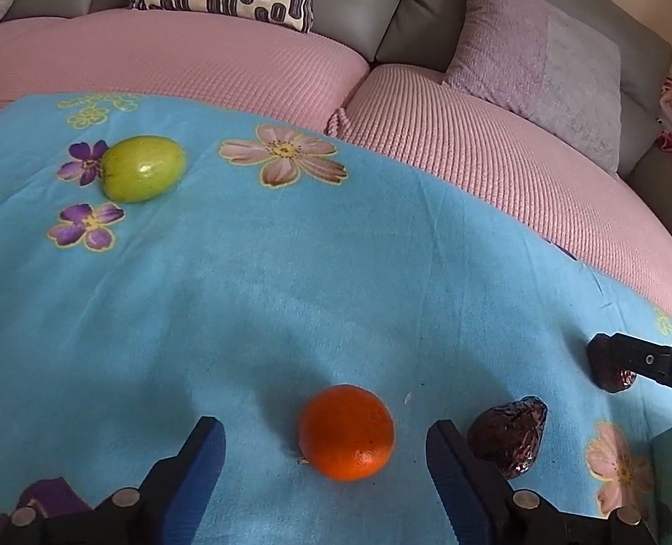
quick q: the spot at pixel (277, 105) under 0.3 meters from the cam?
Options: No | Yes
No
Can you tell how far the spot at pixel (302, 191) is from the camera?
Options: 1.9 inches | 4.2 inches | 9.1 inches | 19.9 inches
9.1 inches
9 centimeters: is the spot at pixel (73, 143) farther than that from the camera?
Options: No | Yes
Yes
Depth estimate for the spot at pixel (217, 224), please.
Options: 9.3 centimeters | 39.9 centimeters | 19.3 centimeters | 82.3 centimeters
19.3 centimeters
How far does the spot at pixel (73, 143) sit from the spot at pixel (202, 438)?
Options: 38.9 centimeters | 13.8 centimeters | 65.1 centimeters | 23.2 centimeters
23.2 centimeters
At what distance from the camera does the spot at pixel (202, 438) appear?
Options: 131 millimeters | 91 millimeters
91 millimeters
